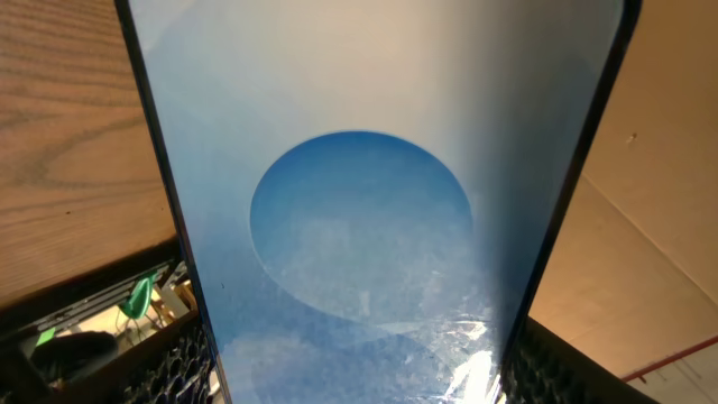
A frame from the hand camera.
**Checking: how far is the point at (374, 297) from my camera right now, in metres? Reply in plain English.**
The camera is separated from the point at (374, 297) by 0.077 metres.

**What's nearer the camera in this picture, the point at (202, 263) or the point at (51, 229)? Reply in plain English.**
Comparing how far the point at (202, 263) and the point at (51, 229) are from the camera, the nearer is the point at (202, 263).

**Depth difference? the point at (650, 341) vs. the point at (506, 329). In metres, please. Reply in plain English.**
From the viewpoint, the point at (650, 341) is farther than the point at (506, 329) by approximately 0.728 metres.

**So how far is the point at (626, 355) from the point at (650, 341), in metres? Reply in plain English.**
The point at (626, 355) and the point at (650, 341) sit about 0.059 metres from each other.

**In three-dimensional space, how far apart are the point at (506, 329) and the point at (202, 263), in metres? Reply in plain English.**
distance from the point at (506, 329) to the point at (202, 263) is roughly 0.067 metres

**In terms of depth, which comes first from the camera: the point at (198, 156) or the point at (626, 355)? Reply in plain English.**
Checking the point at (198, 156) against the point at (626, 355), the one with less depth is the point at (198, 156).

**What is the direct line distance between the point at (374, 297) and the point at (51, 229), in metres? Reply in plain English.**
A straight line from the point at (374, 297) to the point at (51, 229) would be 0.275 metres long.

